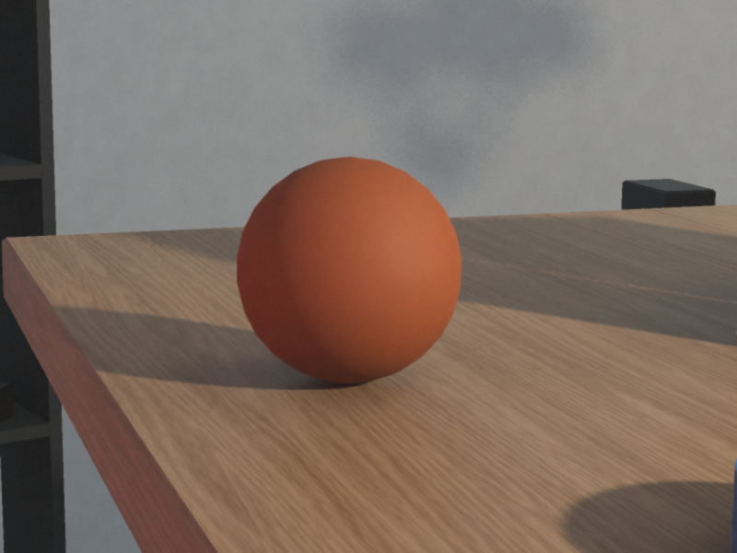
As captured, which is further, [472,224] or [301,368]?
[472,224]

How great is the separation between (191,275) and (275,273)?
19.8 cm

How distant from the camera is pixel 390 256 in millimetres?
422

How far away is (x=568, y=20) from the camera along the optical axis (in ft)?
12.696

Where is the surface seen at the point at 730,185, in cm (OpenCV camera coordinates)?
(91.4, -22.9, 386.7)

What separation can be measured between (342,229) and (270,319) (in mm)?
34

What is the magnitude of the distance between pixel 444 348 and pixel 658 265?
0.592 ft

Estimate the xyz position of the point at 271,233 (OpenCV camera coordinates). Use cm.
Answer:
(-2.7, -1.2, 43.0)

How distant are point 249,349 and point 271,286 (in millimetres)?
71

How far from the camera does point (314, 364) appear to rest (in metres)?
0.436

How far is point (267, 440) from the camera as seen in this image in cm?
39.9

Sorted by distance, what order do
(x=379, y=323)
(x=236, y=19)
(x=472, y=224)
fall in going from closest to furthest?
(x=379, y=323)
(x=472, y=224)
(x=236, y=19)

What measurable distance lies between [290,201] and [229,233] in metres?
0.291

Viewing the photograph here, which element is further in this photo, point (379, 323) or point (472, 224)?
point (472, 224)

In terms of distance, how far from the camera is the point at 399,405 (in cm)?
43.3

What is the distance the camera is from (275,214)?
432 mm

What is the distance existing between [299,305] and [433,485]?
81 millimetres

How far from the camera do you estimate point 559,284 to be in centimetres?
60.7

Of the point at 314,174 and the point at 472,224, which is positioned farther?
the point at 472,224

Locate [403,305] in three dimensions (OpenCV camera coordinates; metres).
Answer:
(0.010, 0.008, 0.425)

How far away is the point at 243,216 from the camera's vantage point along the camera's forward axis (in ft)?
13.563

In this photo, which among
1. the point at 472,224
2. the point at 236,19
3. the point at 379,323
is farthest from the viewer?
the point at 236,19

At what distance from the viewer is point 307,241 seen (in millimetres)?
423
